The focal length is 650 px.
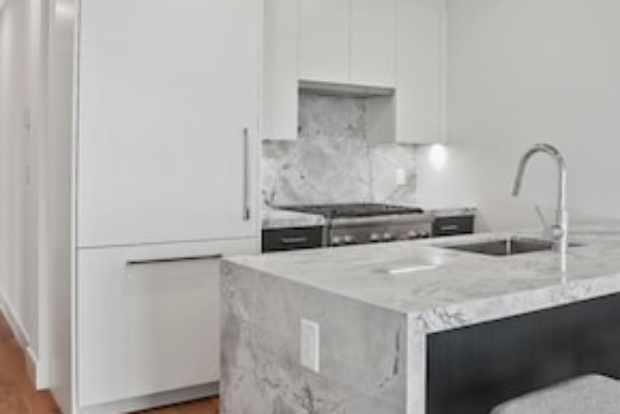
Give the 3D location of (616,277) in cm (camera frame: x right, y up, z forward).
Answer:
(87, -20, 182)

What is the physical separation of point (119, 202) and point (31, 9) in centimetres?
159

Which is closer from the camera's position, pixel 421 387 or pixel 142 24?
pixel 421 387

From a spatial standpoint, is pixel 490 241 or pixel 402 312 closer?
pixel 402 312

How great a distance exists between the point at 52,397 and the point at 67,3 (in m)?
1.98

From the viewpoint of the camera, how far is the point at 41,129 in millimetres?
3679

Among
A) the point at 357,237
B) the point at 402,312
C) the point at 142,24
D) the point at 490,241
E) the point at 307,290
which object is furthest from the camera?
the point at 357,237

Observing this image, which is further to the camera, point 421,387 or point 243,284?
point 243,284

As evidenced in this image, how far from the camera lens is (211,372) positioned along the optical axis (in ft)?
11.3

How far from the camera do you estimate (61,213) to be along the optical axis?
128 inches

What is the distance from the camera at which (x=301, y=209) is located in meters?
4.29

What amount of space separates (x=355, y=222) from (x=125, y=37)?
164 centimetres

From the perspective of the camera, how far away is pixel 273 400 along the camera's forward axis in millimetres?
1903

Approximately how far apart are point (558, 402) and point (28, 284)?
332cm

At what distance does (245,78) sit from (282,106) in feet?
1.88

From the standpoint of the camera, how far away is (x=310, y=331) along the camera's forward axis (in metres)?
1.71

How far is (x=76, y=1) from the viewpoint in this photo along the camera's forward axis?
9.70ft

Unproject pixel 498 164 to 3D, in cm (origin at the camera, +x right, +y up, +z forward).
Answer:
(123, 29, 418)

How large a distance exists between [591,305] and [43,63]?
300 cm

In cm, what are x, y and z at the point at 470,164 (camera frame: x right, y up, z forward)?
(111, 30, 441)

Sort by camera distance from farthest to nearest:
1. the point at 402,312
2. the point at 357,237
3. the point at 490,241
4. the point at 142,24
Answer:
1. the point at 357,237
2. the point at 142,24
3. the point at 490,241
4. the point at 402,312

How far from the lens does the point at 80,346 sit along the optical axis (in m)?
3.12

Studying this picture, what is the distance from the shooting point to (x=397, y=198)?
487cm
